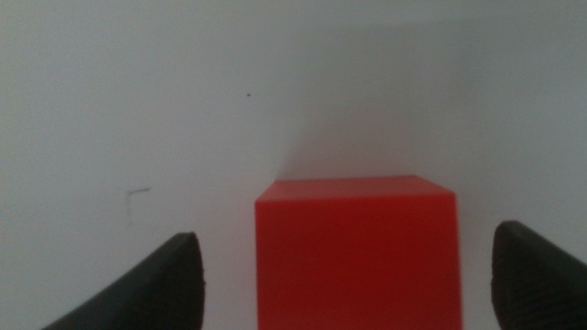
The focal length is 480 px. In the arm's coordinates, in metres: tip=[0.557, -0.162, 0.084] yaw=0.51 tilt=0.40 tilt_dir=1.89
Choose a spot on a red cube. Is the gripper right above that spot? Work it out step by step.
Red cube: pixel (358, 251)
Going straight down, the gripper lands at: (342, 242)
Gap right in the picture ~ 0.005 m
Gap up in the picture ~ -0.003 m
Picture right, in the arm's axes = (cos(yaw), sin(yaw)) = (cos(0.51), sin(0.51)) = (0.873, 0.488)
Picture up, in the arm's axes = (-sin(yaw), cos(yaw)) = (-0.488, 0.873)
Move = gap right * picture right + gap up * picture up = 0.005 * (0.873, 0.488) + (-0.003) * (-0.488, 0.873) = (0.006, 0.000) m
Target = tip + move = (0.557, -0.162) + (0.006, 0.000) = (0.563, -0.162) m
Length of the move = sqrt(0.006**2 + 0.000**2) = 0.006 m
Lined up (within 0.02 m)? 0.006 < 0.02, so yes
